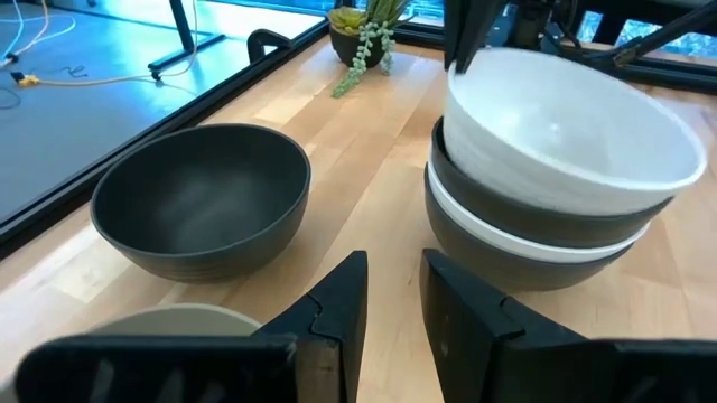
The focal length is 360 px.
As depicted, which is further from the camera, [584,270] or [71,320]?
[71,320]

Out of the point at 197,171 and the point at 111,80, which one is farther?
the point at 111,80

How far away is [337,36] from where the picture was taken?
55.3 cm

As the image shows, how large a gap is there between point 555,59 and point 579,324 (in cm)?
19.2

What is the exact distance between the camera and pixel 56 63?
2.556 metres

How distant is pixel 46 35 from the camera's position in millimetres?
2920

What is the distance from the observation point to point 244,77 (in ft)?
1.705

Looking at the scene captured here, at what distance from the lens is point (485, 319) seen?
0.065 m

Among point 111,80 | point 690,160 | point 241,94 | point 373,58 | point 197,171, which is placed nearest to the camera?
point 690,160

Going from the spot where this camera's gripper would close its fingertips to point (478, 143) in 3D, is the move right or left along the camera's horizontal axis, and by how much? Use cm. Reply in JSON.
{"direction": "right", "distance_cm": 5.3}

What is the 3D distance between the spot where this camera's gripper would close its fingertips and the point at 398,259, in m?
0.196

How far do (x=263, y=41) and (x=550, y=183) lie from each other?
55.7cm

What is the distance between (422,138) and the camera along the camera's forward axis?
438 millimetres

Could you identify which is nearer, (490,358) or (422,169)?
(490,358)

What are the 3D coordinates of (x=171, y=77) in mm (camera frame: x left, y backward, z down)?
(1290, -2445, -864)

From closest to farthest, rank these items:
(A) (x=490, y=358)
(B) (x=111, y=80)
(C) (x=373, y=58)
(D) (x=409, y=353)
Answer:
(A) (x=490, y=358) < (D) (x=409, y=353) < (C) (x=373, y=58) < (B) (x=111, y=80)

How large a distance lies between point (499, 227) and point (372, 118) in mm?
298

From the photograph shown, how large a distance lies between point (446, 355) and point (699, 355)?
53 millimetres

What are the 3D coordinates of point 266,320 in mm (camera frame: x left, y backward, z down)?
(69, -259, 83)

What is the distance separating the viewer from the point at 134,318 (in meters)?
0.201

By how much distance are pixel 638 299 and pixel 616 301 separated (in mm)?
18

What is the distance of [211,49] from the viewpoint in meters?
2.810

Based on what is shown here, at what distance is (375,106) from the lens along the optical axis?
1.612 feet

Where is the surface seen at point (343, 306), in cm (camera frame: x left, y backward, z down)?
(0.4, -7.1, 2.0)

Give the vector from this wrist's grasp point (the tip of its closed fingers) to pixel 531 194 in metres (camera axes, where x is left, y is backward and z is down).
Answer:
(-0.078, -0.079, -0.025)

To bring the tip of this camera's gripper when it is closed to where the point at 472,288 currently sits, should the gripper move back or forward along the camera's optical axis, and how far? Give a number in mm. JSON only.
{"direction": "back", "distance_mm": 31}

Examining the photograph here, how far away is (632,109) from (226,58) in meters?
2.905
